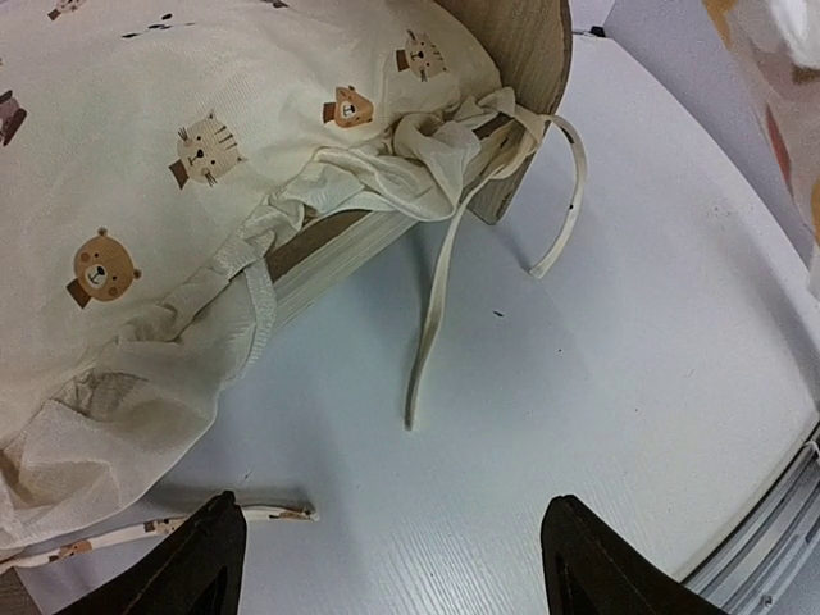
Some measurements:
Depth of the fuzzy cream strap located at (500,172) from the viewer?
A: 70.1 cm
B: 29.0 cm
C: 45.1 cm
B
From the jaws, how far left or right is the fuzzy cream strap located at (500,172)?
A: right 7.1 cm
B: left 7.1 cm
A
